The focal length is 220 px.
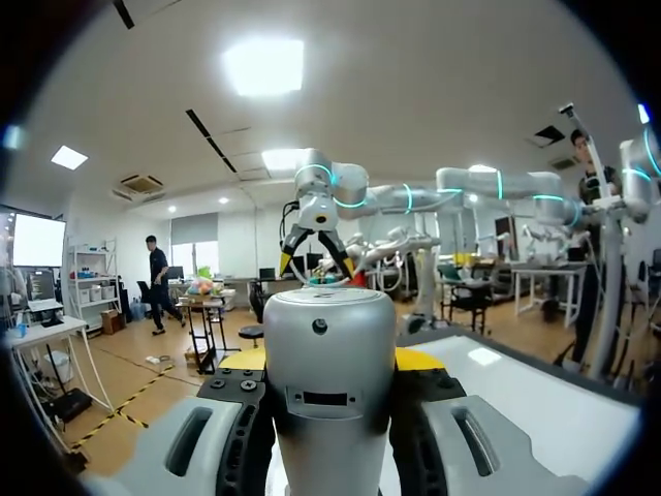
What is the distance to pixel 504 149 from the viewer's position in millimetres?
2459

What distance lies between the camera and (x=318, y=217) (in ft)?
1.58

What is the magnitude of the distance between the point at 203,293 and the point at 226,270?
9.462ft

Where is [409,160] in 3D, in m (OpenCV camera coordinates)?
(1.239, -1.597, 3.285)

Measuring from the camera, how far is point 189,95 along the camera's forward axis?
123.8 cm

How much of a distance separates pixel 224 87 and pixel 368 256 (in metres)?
1.98

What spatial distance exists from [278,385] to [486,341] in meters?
0.74

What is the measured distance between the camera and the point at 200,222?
14.356 ft

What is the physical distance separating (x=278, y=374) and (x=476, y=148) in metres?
3.82

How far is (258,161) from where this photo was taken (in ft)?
9.86

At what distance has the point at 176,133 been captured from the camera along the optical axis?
1711 millimetres

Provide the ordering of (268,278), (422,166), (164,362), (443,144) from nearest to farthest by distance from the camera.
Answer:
(164,362) < (443,144) < (422,166) < (268,278)

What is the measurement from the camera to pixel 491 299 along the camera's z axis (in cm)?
208.5

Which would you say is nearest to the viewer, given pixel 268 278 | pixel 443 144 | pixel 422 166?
pixel 443 144

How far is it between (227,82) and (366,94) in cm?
132.3

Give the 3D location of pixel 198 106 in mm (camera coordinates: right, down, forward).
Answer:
(-1335, -1452, 1445)

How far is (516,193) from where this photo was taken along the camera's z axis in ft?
1.80

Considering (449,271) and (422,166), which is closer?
(449,271)

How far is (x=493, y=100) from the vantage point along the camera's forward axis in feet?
4.74

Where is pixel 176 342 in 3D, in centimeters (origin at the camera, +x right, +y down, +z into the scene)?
(-229.3, 124.8, 234.4)

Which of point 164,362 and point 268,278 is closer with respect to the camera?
point 164,362

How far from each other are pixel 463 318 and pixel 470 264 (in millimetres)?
1786

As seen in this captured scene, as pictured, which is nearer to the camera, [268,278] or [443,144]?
[443,144]
